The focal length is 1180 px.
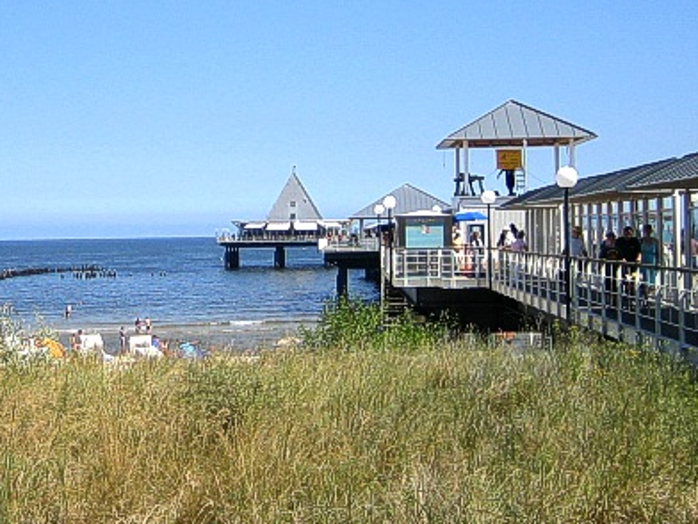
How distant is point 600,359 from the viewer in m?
10.3

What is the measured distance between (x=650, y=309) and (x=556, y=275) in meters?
6.59

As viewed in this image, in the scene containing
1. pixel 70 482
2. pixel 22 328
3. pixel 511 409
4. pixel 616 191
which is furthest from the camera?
pixel 616 191

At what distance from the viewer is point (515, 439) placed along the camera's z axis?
723 cm

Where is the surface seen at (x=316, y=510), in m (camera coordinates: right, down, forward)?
(-0.16, 1.17, 5.59)

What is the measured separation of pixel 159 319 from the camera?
48.2 metres

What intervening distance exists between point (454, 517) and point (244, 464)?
5.59 ft

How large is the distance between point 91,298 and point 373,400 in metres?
59.4

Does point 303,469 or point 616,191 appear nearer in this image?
point 303,469

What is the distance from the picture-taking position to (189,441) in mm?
7653

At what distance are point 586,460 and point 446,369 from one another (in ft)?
10.5

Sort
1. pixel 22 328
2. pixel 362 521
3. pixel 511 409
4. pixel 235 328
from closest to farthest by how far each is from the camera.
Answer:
pixel 362 521 → pixel 511 409 → pixel 22 328 → pixel 235 328

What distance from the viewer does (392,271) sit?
3376 cm

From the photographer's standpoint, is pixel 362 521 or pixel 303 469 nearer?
pixel 362 521

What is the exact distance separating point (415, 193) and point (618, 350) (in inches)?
2460

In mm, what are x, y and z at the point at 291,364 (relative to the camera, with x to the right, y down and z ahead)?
(-496, 876, 10124)

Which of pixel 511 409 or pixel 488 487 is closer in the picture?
pixel 488 487

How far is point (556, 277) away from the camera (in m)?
23.2

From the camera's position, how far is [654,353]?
33.7 feet

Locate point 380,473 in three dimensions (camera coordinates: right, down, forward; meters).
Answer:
(0.17, 1.16, 6.57)

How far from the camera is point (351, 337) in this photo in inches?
647

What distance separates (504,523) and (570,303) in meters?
14.8

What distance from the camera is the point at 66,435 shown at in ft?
24.8
